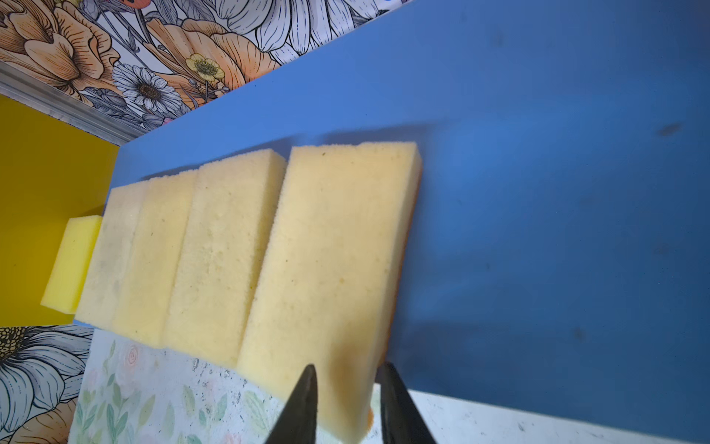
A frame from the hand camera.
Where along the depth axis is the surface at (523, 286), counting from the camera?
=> 9.5 centimetres.
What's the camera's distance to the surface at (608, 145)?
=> 9.2 centimetres.
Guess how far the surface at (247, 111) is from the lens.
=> 20.1 centimetres.
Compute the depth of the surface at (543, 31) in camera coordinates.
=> 11.1 centimetres.
